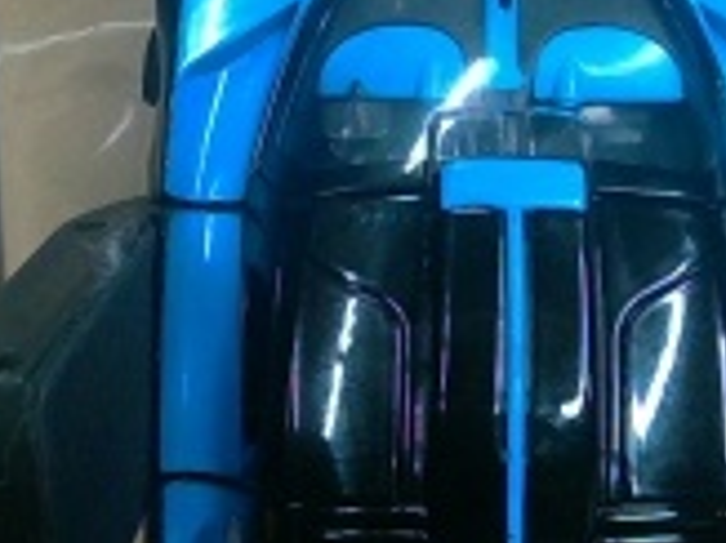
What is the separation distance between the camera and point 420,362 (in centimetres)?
7.7

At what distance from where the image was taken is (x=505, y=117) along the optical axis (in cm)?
8.0

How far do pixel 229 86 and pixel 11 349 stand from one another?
0.029 metres

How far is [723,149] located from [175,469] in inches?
2.09

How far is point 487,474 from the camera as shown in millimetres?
74

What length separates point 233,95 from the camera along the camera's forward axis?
8.3cm

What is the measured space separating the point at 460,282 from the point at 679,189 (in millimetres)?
20

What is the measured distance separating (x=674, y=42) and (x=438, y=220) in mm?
26

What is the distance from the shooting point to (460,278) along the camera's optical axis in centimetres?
7.6

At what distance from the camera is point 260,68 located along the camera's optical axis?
0.083 m

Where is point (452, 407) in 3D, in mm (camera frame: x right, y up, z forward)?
(7, -10, 75)

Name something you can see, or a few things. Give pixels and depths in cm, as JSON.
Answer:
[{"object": "blue-and-black toy car", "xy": [501, 144], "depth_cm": 7.9}]

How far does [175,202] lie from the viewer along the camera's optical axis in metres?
0.083

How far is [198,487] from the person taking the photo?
0.081 m

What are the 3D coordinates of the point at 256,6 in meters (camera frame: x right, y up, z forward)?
(-0.009, 0.023, 0.083)
